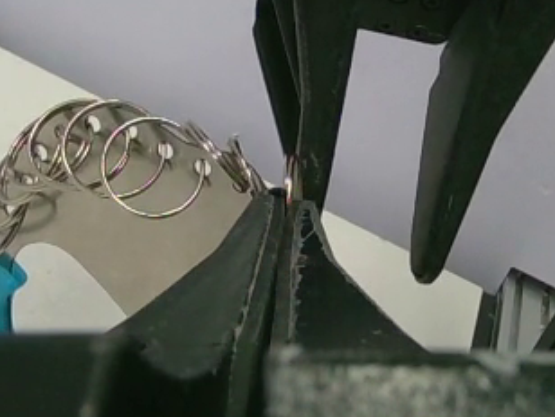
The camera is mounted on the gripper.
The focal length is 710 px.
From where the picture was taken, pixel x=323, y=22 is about 15.7 cm away.
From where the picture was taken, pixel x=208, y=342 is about 7.8 cm away.
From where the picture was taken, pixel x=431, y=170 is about 18.2 cm away.
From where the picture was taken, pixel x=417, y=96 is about 72.1 cm away.
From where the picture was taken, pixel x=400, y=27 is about 19.8 cm away.
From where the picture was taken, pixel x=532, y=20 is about 15.4 cm away.
